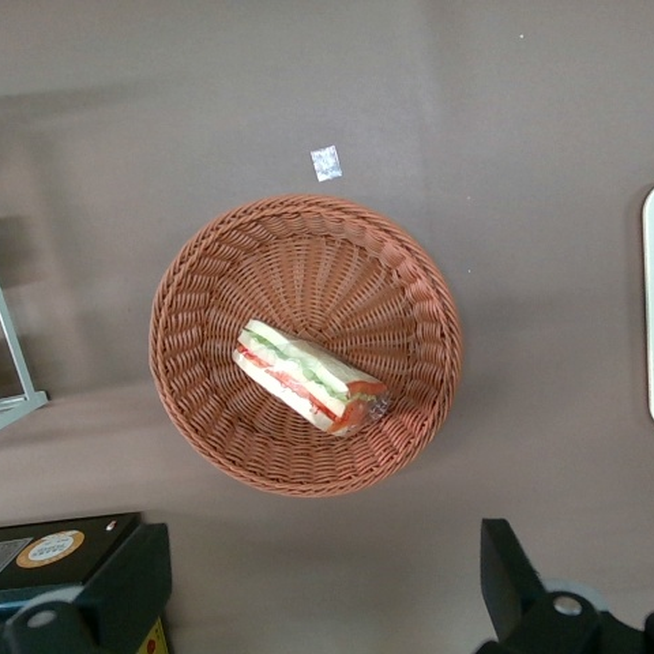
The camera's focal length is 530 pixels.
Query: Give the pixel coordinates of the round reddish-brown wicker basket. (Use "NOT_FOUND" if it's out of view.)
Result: (330, 259)
